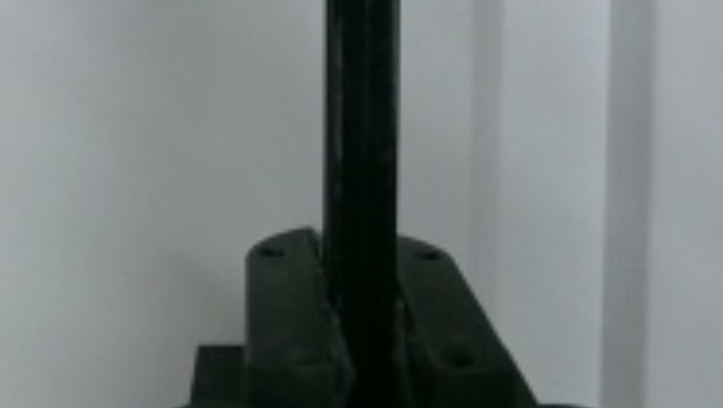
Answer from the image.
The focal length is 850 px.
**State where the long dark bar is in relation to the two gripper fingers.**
The long dark bar is between the two gripper fingers.

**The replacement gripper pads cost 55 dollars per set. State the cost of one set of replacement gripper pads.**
One set of replacement gripper pads costs 55 dollars.

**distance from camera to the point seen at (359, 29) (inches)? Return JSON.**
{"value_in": 3.6}

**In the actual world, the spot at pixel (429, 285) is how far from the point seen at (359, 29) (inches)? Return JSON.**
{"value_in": 1.2}

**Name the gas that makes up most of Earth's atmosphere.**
Nitrogen makes up most of Earth's atmosphere.

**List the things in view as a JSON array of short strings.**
["gripper fingers", "long dark bar", "pale background surface with grey vertical bands"]

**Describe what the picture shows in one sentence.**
A dark two-fingered gripper has a long, straight black bar between its fingers, in front of a pale grey background with darker vertical bands.

